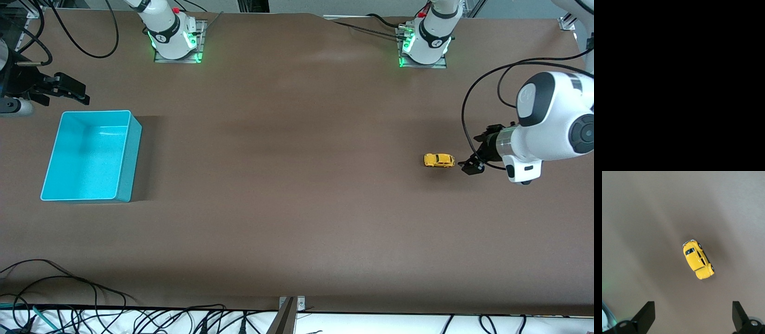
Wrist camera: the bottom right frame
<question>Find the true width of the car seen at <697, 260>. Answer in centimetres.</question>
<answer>Approximately 5.1cm.</answer>
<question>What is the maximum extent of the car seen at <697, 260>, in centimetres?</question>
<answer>Around 10.7cm long.</answer>
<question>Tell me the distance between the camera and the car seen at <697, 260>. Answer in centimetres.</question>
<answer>Maybe 31.8cm.</answer>
